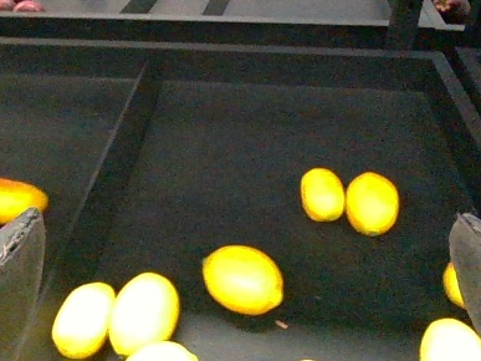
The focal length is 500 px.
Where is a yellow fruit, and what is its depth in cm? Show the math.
Location: (244, 279)
Edges: (204, 280), (282, 280)
Apparent size = 282 − 204 = 78 px
Physical size ≈ 8.8 cm
Distance from the camera = focal length × physical size ÷ apparent size = 500 × 8.8 ÷ 78 = 56.4 cm
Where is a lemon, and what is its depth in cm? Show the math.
Location: (373, 198)
Edges: (372, 172), (372, 235)
Apparent size = 235 − 172 = 63 px
Physical size ≈ 8.6 cm
Distance from the camera = focal length × physical size ÷ apparent size = 500 × 8.6 ÷ 63 = 68.3 cm
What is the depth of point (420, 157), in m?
0.771
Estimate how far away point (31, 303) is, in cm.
9.4
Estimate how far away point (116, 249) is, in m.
0.641
